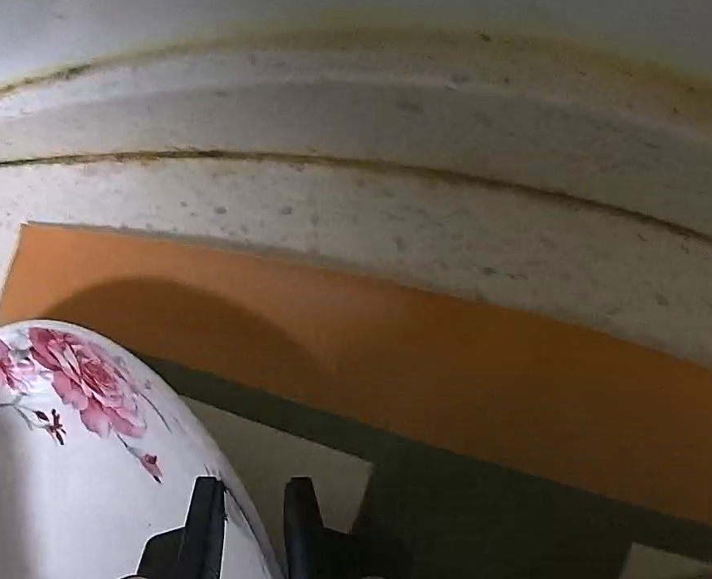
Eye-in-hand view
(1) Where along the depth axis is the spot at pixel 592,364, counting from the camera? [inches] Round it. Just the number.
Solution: 5
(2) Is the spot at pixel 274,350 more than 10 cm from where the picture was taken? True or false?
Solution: True
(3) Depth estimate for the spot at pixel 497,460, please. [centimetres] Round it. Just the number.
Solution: 12
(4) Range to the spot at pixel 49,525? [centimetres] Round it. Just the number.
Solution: 15
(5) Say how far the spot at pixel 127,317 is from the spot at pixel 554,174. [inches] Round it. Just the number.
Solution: 6
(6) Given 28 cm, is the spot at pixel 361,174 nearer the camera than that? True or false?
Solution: True
